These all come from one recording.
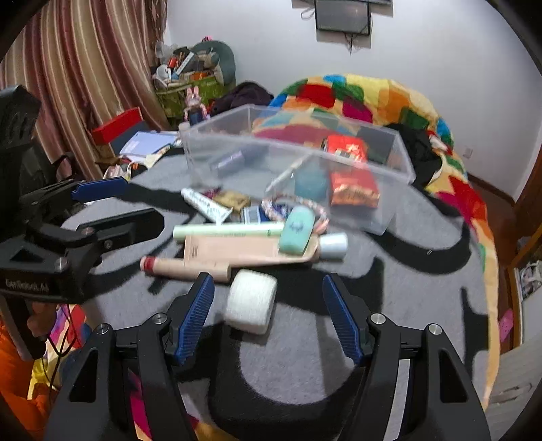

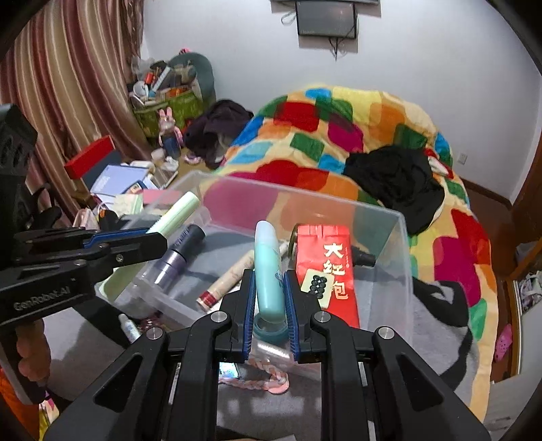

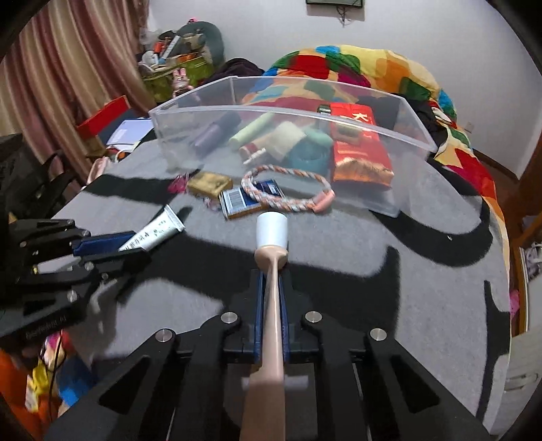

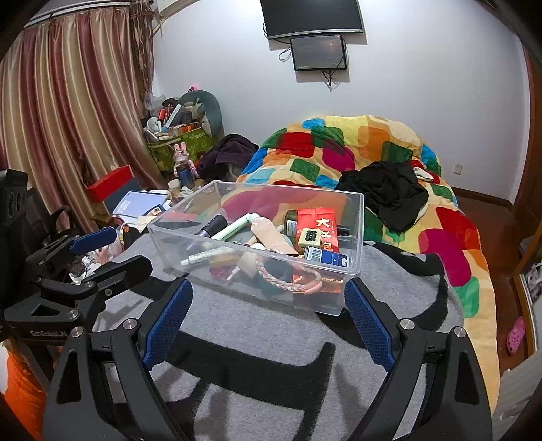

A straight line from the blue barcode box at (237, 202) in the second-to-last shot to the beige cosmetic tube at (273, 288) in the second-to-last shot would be 89 mm long.
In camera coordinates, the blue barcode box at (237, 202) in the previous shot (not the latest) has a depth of 167 mm.
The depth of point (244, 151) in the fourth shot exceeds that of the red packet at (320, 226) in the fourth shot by 750 mm.
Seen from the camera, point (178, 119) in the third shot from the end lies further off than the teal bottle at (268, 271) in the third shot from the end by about 1261 mm.
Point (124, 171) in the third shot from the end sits 723 mm from the camera.
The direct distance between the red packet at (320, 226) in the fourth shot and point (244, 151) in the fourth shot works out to 861 mm.
